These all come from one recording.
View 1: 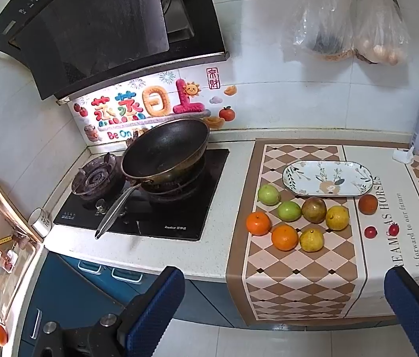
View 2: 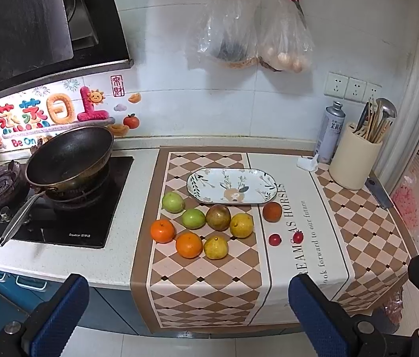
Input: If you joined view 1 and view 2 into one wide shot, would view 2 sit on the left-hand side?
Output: No.
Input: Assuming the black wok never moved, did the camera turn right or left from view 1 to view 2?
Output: Right.
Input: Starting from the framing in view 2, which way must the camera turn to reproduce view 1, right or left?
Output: Left.
